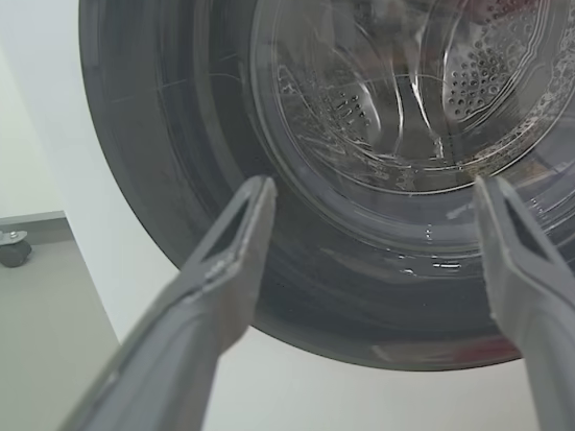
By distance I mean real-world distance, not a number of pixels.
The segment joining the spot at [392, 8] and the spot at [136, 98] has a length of 176 millimeters.
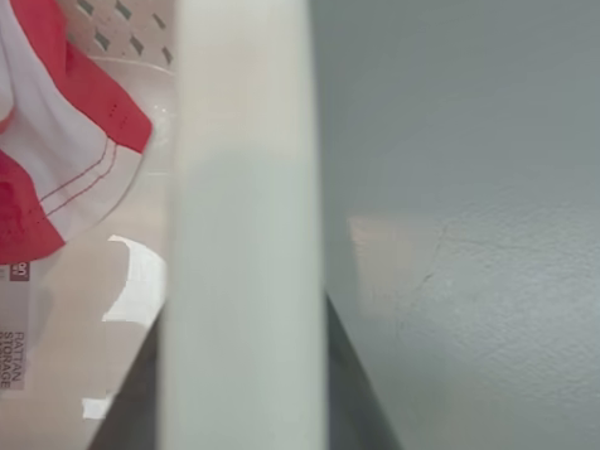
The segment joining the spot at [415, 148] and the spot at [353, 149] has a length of 21 millimeters.
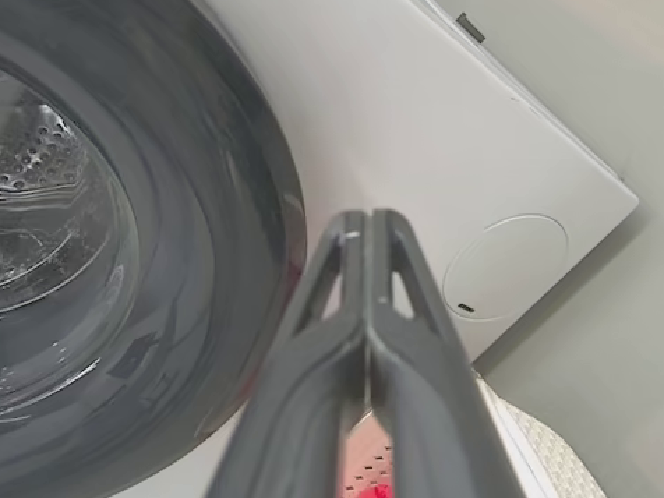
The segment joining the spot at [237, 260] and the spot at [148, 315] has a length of 76 millimeters.
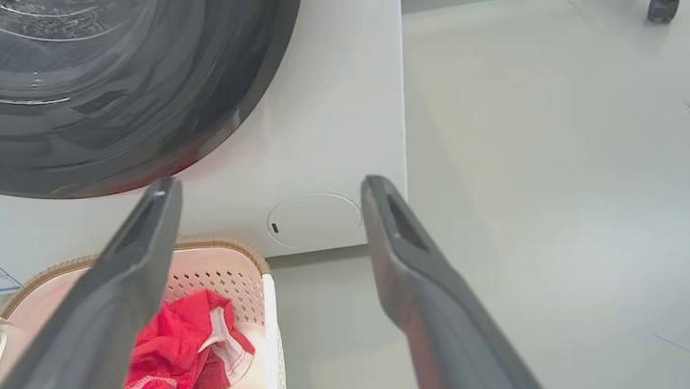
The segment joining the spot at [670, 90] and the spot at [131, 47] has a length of 795 millimeters.
